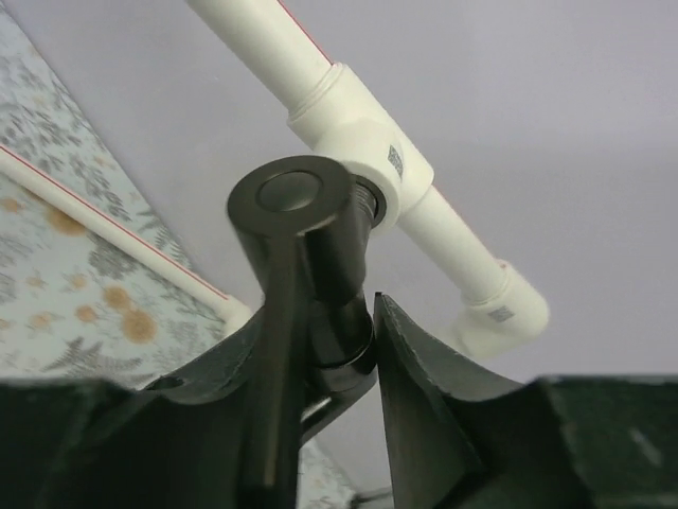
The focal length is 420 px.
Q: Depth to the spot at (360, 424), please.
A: 22.5 in
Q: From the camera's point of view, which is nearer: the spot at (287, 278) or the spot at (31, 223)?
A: the spot at (287, 278)
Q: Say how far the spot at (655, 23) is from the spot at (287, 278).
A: 15.9 in
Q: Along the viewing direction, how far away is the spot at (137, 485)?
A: 1.7 in
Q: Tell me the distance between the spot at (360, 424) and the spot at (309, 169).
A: 21.1 in
